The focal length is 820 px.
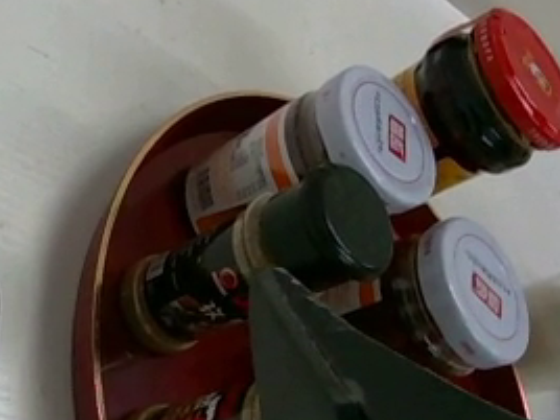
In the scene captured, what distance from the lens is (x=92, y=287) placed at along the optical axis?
0.943ft

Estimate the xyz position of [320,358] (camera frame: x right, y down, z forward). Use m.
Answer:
(0.005, 0.018, 0.101)

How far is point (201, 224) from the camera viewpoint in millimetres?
355

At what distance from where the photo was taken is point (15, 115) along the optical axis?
319 millimetres

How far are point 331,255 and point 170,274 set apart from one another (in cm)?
7.2

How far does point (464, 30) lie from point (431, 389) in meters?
0.289

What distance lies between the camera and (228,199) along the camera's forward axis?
0.345 metres

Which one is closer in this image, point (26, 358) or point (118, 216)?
point (26, 358)

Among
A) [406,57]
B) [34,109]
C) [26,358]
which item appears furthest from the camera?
[406,57]

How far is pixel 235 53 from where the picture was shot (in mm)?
453

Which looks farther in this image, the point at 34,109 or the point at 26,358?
the point at 34,109

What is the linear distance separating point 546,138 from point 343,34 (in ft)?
0.765

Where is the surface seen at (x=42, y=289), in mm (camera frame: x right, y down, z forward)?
(-89, 30, 298)

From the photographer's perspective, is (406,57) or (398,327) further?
(406,57)

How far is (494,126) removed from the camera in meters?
0.349

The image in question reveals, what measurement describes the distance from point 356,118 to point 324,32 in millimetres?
235

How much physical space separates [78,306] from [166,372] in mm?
50

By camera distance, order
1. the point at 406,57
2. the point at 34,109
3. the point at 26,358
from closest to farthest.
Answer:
the point at 26,358
the point at 34,109
the point at 406,57

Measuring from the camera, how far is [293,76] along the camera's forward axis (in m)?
0.488

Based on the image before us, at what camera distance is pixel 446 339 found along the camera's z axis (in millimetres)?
324

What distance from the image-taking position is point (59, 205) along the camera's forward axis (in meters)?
0.319

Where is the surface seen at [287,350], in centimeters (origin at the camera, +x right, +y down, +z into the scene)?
(0.1, 2.0, 11.6)

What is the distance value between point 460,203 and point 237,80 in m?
0.214
